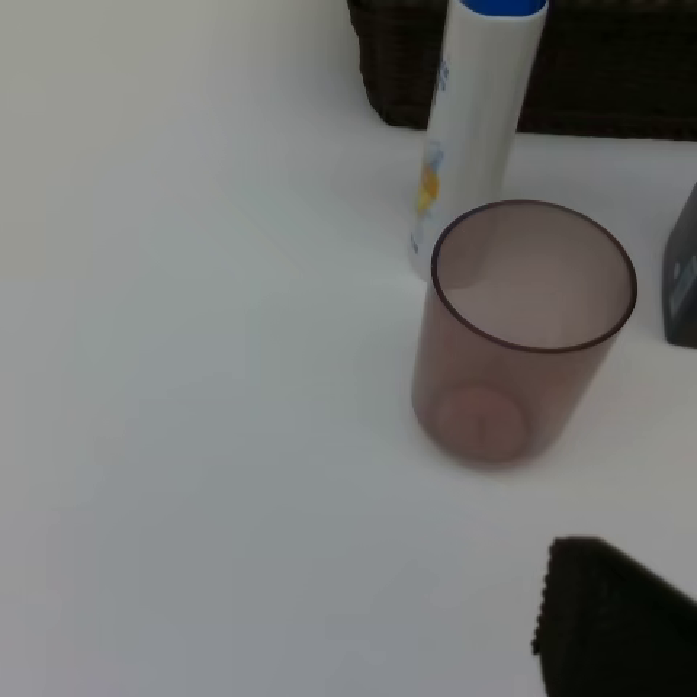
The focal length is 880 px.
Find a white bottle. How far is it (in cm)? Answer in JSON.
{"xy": [472, 129], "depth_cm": 38.4}
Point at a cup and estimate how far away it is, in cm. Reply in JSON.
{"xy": [523, 333], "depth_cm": 37.7}
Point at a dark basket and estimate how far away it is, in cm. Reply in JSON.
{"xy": [625, 71], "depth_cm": 45.7}
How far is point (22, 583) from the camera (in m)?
0.361
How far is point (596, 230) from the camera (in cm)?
33.2
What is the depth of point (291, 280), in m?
0.447
